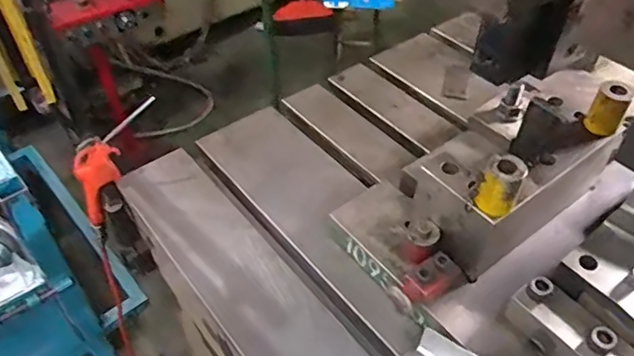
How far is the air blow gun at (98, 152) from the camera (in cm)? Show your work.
Edges: (151, 96), (95, 228)
Physical size ≈ 20.1 cm
Size in the image = √((151 - 95)² + (228 - 96)²) = 143 px
Focal length ≈ 540 px
Depth = focal length × physical size / size in the image = 540 × 20.1 / 143 = 75.9 cm
